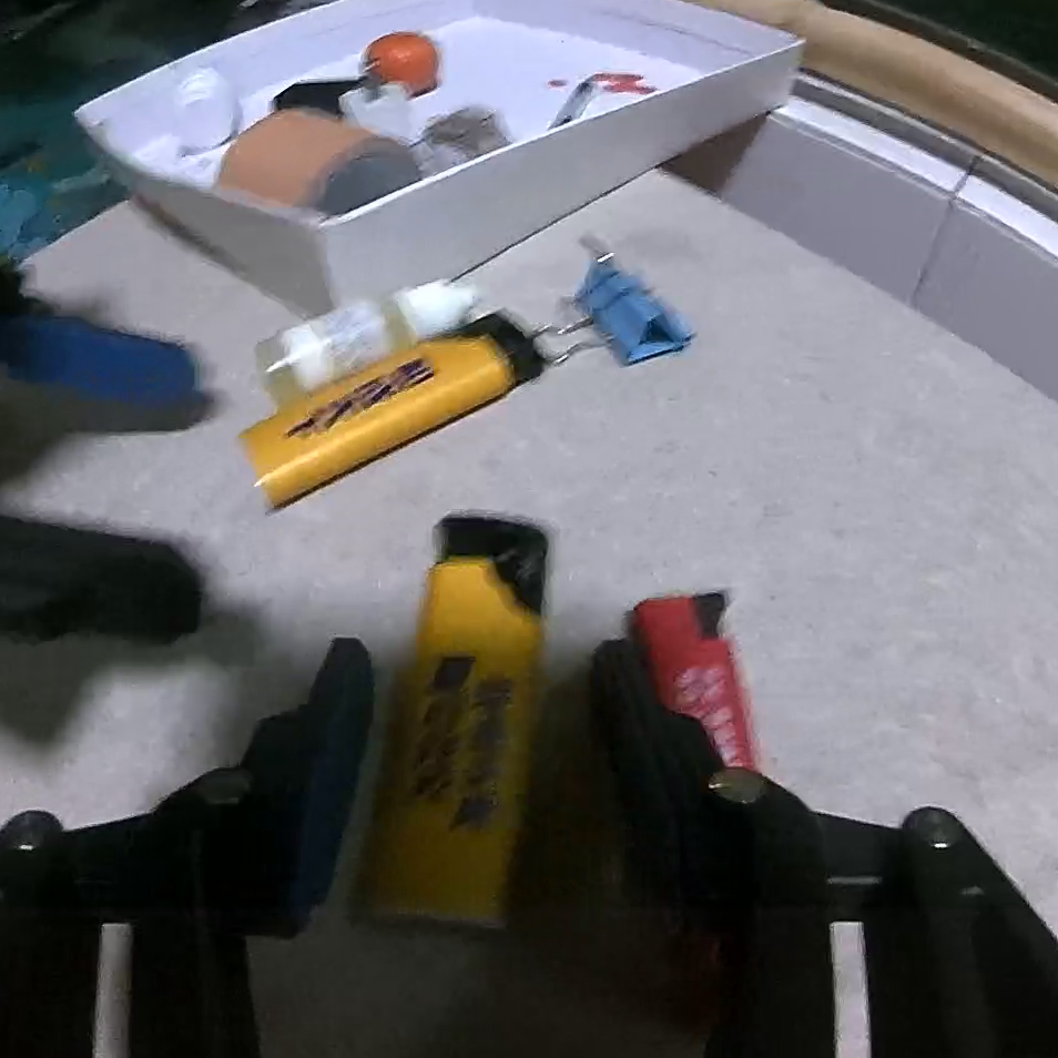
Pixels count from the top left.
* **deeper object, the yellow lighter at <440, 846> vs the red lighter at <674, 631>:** red lighter
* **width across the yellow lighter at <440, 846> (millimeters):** 23
